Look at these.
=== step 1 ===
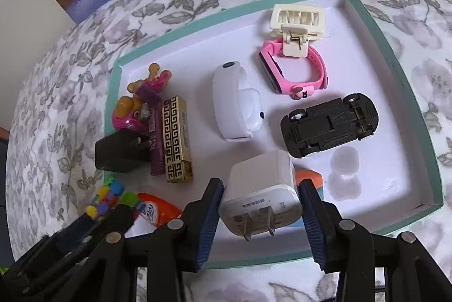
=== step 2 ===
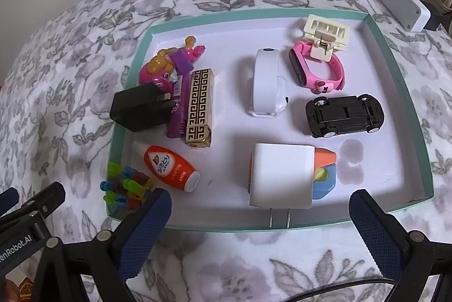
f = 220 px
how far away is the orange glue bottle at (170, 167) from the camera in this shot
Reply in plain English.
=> Seen from the camera, the orange glue bottle at (170, 167) lies at a depth of 16.6 centimeters.
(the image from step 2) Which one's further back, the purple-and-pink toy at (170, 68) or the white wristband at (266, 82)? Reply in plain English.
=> Checking the purple-and-pink toy at (170, 68) against the white wristband at (266, 82), the farther from the camera turns out to be the purple-and-pink toy.
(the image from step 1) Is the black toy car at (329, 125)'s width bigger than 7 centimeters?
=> no
